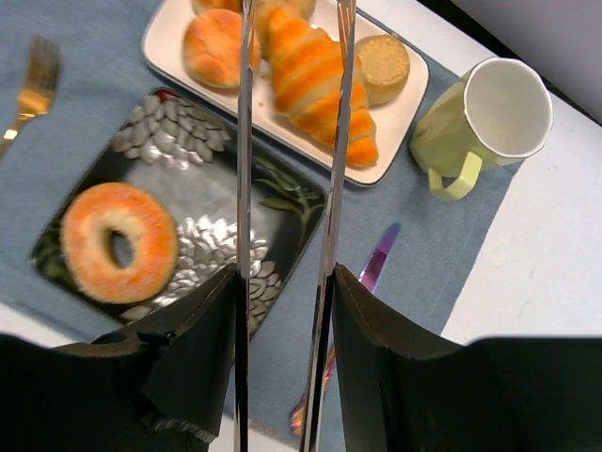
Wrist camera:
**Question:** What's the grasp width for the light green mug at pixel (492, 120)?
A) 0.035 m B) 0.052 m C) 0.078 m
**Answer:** C)

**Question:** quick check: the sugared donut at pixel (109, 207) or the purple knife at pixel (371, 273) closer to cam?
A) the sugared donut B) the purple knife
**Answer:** A)

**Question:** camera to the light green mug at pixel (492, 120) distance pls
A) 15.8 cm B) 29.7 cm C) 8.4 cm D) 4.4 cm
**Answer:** B)

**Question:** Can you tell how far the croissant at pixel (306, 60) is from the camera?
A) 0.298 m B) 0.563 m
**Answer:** A)

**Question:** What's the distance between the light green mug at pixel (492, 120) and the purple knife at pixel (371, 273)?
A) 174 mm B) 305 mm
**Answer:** A)

